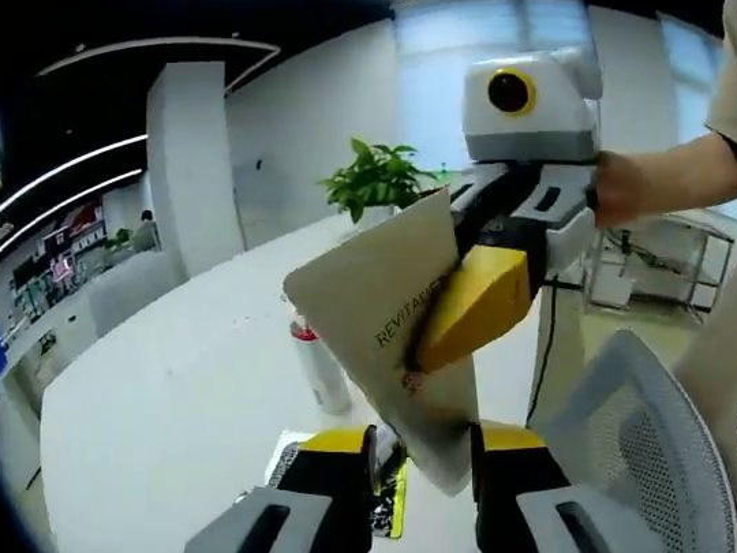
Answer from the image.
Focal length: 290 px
Compute the depth of the red-capped bottle at (320,372) in camera coordinates.
A. 0.16 meters
B. 0.31 meters
C. 0.62 meters
D. 1.22 meters
Answer: B
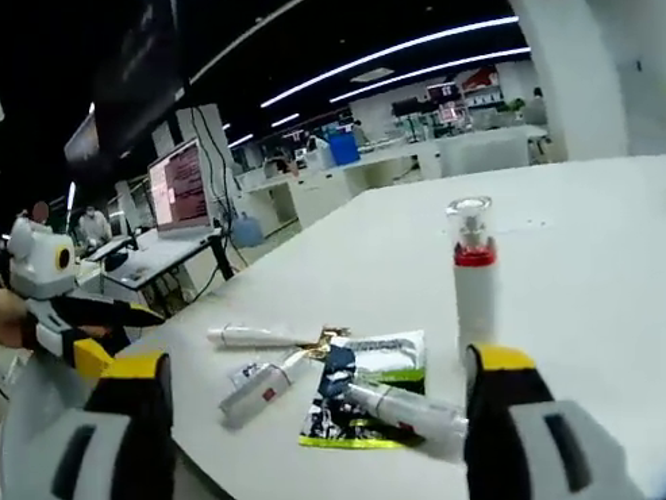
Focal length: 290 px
Compute the depth of the monitor at (178,188) in camera coordinates.
A. 0.26 meters
B. 0.16 meters
C. 0.42 meters
D. 0.67 meters
Answer: D
